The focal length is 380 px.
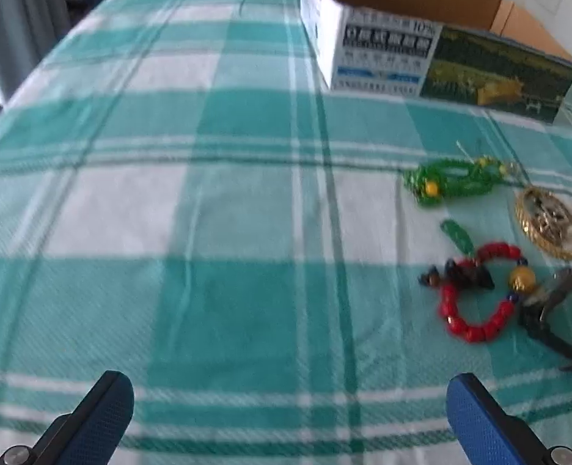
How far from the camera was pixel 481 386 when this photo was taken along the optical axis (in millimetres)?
91

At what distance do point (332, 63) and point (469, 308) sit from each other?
8.71 inches

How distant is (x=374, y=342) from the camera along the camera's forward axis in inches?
6.75

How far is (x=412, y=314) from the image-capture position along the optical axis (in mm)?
182

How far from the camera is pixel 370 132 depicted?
0.916ft

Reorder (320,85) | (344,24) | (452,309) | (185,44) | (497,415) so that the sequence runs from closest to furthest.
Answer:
(497,415) < (452,309) < (344,24) < (320,85) < (185,44)

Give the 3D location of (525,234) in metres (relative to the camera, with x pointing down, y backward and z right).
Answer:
(-0.002, -0.229, 0.170)

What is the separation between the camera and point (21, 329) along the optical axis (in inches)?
6.13

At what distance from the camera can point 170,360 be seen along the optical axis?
0.516ft

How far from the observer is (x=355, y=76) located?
1.000 feet

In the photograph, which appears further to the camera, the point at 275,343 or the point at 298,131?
the point at 298,131

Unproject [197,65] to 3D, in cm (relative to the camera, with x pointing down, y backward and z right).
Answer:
(-16.0, -32.9, -8.4)

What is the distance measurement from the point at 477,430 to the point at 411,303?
109 mm

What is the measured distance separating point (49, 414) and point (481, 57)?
40.3cm

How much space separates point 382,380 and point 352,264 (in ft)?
0.212

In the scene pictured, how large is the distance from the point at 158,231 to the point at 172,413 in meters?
0.100

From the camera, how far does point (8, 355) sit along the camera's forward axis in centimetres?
14.6

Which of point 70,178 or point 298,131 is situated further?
point 298,131

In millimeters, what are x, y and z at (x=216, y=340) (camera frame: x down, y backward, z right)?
(49, -166, -32)

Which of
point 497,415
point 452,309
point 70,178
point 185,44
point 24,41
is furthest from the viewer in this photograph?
point 24,41

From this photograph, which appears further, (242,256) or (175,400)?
(242,256)

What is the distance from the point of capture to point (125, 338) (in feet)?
0.528

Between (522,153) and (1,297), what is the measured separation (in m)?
0.413
